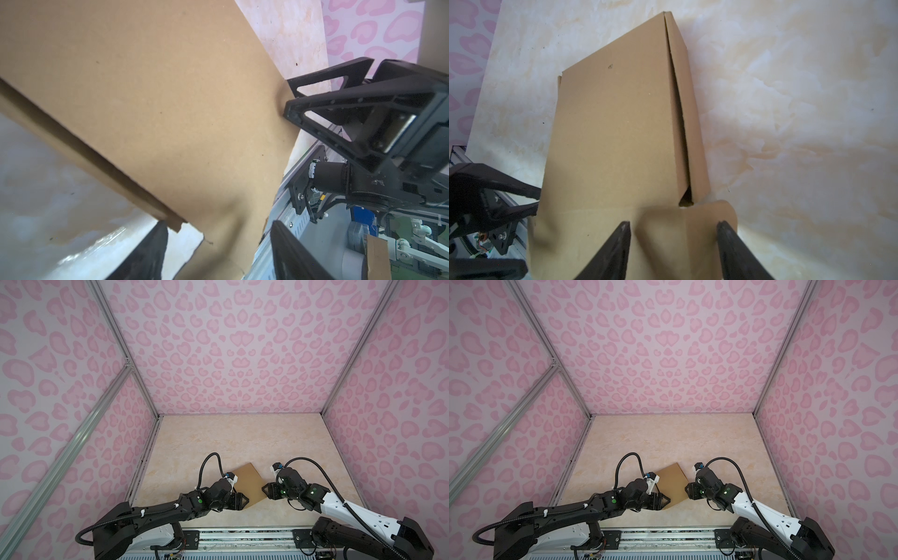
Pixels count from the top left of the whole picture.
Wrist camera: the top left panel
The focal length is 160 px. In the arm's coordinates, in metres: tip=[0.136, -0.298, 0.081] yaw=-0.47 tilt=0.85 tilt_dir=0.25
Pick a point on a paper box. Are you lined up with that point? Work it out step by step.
Paper box: at (157, 109)
Where the gripper would land if lowered straight down: (212, 228)
Gap right in the picture ≈ -0.033 m
Gap up in the picture ≈ 0.065 m
Picture right, in the arm's axes = (cos(yaw), sin(yaw)) = (cos(-0.47), sin(-0.47)) = (0.892, -0.453)
Picture up, in the arm's axes = (-sin(yaw), cos(yaw)) = (0.453, 0.892)
Move = gap right * picture right + gap up * picture up = -0.033 * (0.892, -0.453) + 0.065 * (0.453, 0.892) = (0.000, 0.073) m
Goal = tip + move = (0.136, -0.298) + (0.000, 0.073) = (0.136, -0.225) m
Distance to move = sqrt(0.000^2 + 0.073^2) = 0.073 m
Lined up (within 0.02 m)? 0.073 >= 0.02, so no
